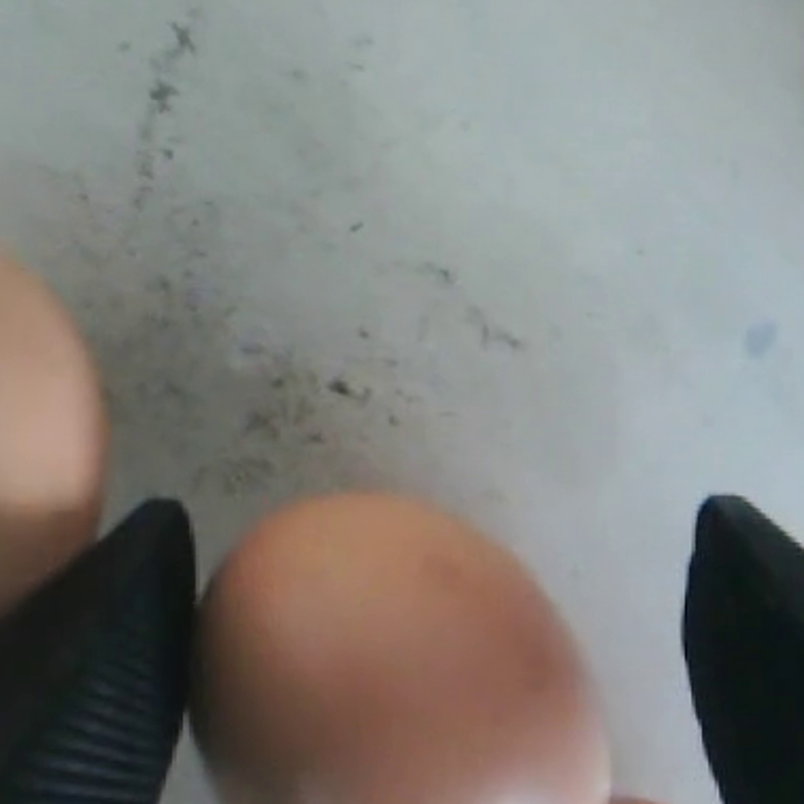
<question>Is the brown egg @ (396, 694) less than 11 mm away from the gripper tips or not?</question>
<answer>no</answer>
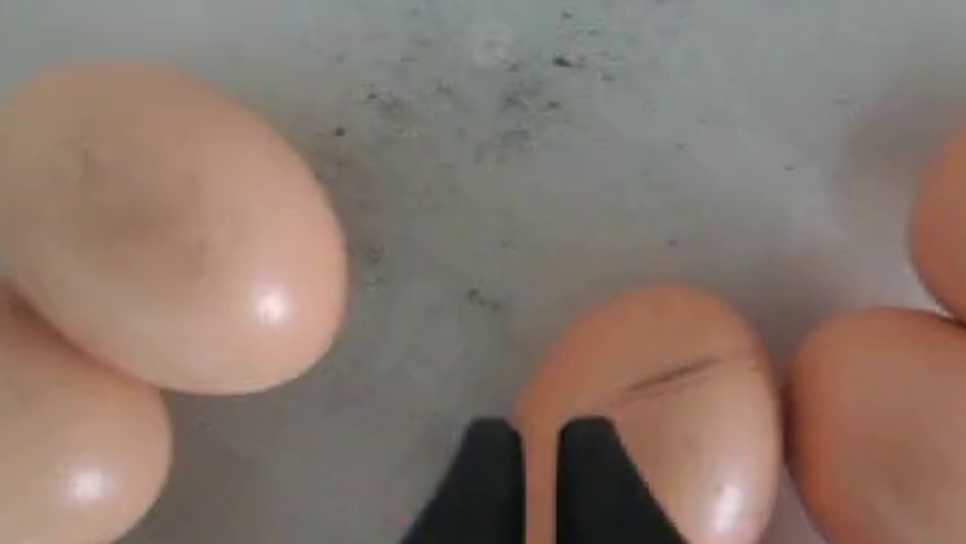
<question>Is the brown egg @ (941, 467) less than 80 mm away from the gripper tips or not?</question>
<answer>yes</answer>
